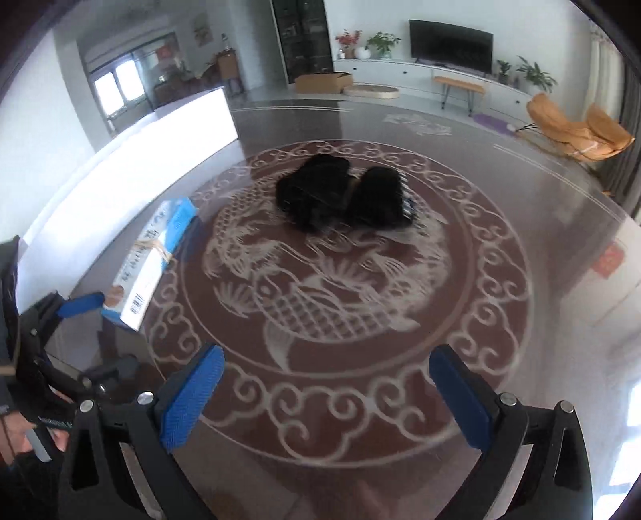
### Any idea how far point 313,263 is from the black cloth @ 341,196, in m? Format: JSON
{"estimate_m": 0.049}

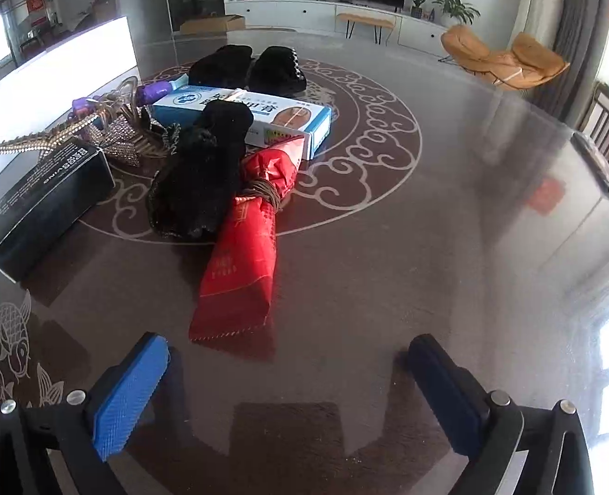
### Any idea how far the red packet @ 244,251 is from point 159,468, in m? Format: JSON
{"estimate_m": 0.099}

